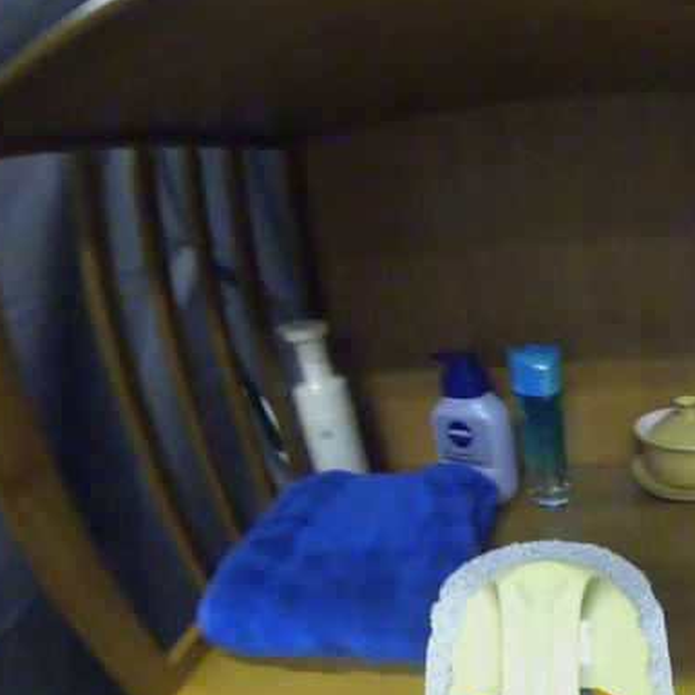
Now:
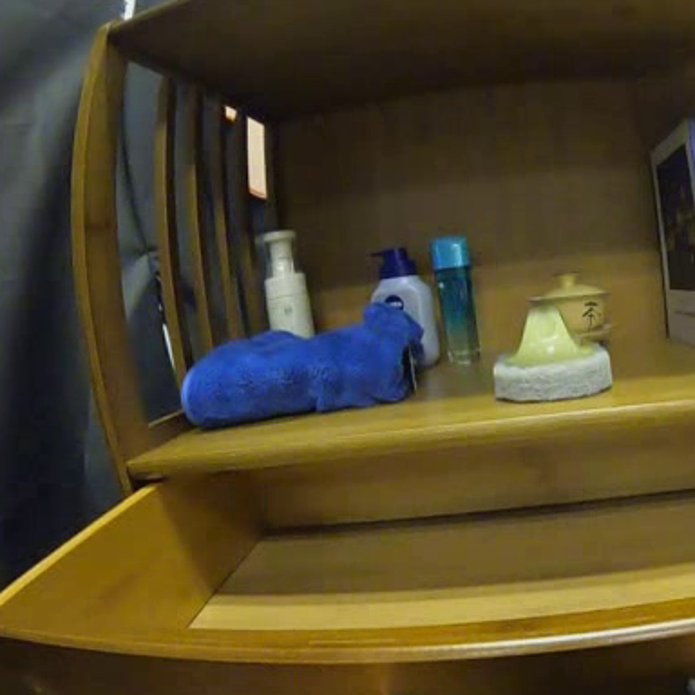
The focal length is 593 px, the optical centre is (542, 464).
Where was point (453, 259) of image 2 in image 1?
[538, 383]
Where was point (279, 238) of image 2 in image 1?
[308, 335]
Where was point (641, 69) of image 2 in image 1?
out of view
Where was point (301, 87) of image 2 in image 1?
[329, 107]
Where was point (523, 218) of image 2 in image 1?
[639, 299]
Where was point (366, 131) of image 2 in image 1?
[420, 157]
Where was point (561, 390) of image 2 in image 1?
out of view
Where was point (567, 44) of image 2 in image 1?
out of view
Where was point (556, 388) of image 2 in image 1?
out of view
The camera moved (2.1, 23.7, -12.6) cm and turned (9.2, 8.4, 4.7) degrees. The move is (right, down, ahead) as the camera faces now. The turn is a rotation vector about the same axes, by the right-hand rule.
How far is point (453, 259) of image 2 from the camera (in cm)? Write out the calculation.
In image 1: (538, 383)
Lens distortion: too large to triangulate
Depth: about 54.8 cm
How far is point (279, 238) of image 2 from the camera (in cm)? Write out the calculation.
In image 1: (308, 335)
Lens distortion: too large to triangulate
Depth: about 52.2 cm
